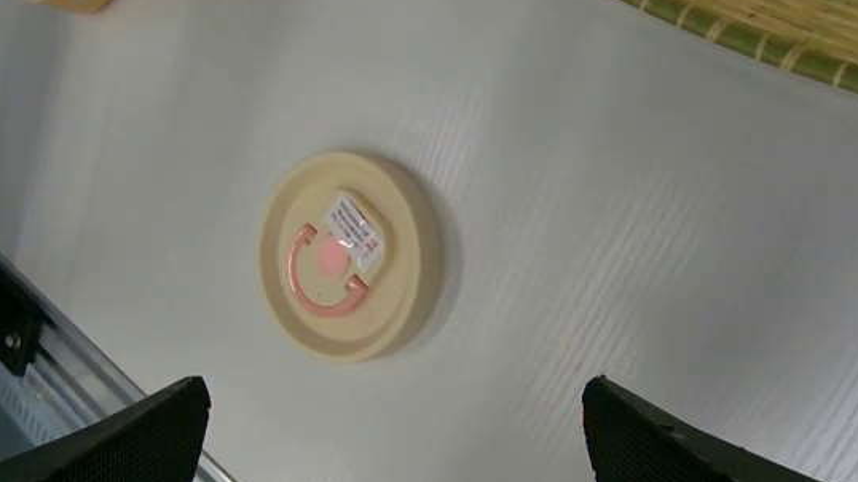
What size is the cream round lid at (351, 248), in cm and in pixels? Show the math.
Physical size: about 11.0 cm
Opposite edges: (351, 154), (351, 361)
Apparent size = 361 - 154 = 207 px
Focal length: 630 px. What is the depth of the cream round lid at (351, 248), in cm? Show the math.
Depth = focal length * physical size / apparent size = 630 * 11.0 / 207 = 33.5 cm
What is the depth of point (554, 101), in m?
0.283
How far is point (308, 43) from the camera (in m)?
0.357
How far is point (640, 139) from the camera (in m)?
0.265
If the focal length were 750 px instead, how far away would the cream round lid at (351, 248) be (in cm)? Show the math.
Depth = focal length * physical size / apparent size = 750 * 11.0 / 207 = 39.9 cm
